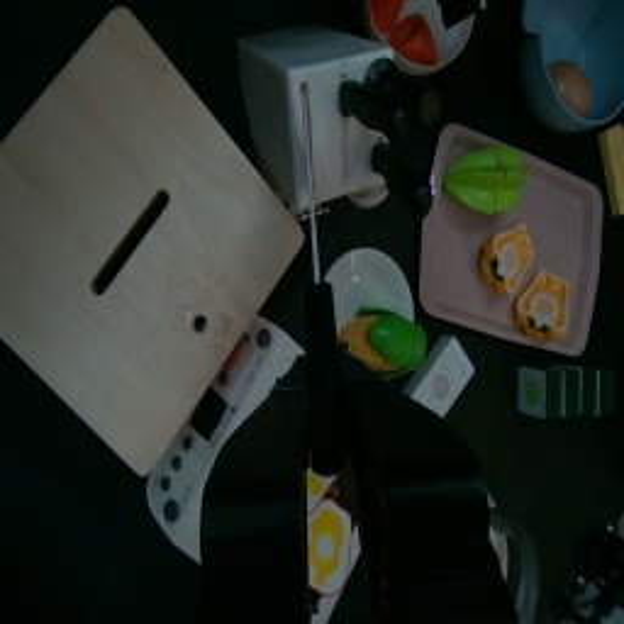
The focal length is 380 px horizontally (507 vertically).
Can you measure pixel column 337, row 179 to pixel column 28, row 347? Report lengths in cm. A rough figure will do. 19
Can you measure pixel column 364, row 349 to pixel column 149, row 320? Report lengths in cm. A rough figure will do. 18
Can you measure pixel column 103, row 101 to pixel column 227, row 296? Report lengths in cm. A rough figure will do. 11
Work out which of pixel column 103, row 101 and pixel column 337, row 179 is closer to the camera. pixel column 103, row 101
